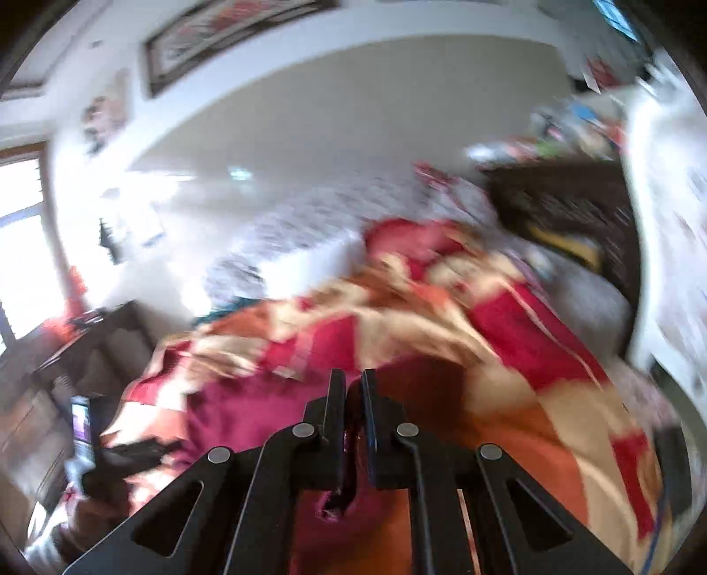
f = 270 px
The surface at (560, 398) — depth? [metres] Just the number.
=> 0.263
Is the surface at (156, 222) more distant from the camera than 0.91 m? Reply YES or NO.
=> YES
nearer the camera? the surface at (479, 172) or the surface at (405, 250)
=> surface at (405, 250)
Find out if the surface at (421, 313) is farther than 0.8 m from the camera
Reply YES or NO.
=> NO
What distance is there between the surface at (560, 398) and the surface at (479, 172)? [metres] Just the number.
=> 1.300
